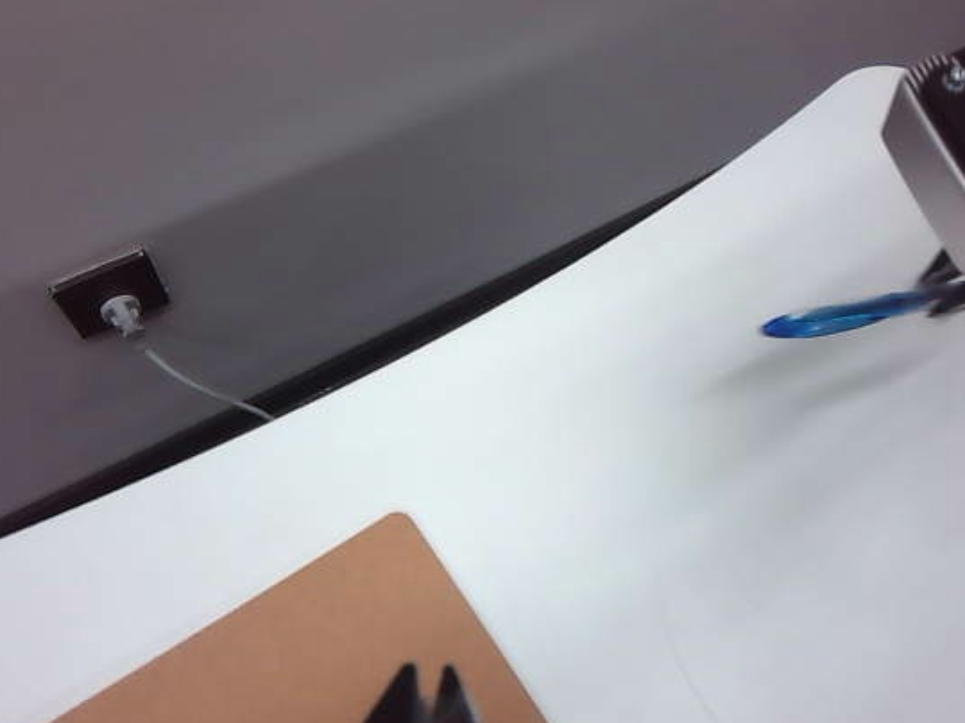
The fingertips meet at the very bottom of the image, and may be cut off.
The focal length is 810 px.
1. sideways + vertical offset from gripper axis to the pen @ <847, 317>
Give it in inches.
right 5.8 inches / down 2.4 inches
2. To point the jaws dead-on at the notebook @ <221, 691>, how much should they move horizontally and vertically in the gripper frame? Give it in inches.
left 4.1 inches / down 7.5 inches
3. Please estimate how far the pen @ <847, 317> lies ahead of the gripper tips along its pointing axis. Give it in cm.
23.6 centimeters
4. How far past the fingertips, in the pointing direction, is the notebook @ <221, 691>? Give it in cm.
15.8 centimeters
